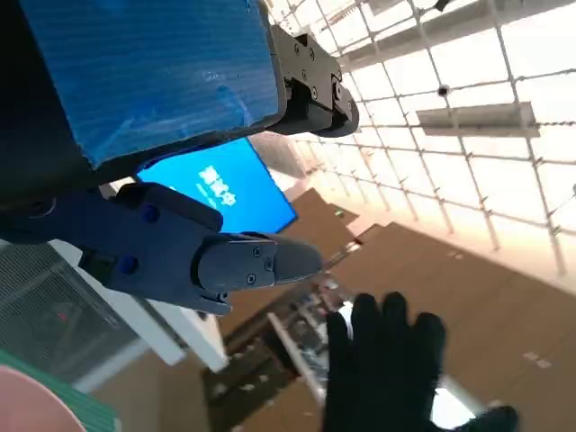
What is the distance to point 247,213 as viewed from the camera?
1.209 metres

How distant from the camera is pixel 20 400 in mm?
285

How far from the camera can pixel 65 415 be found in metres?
0.302

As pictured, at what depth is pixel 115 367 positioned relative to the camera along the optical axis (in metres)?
1.114

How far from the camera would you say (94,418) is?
18.59 inches

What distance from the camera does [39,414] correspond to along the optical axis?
29.6 cm

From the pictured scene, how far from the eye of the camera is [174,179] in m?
1.065

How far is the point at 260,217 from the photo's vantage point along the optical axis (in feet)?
4.058

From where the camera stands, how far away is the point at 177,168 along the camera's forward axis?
1065mm
